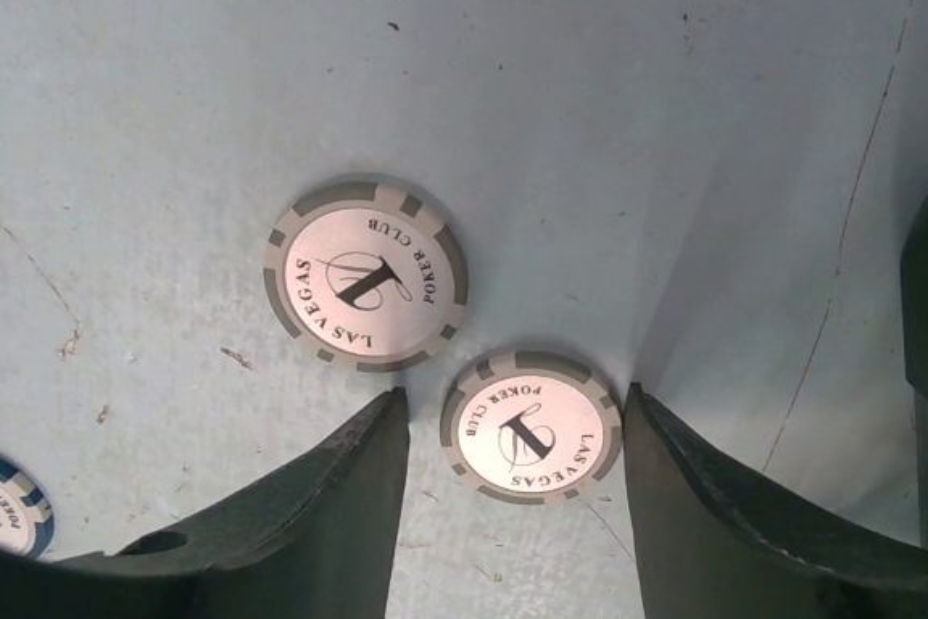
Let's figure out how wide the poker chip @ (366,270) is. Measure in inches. 1.6 inches
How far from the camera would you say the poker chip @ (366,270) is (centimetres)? 13.5 centimetres
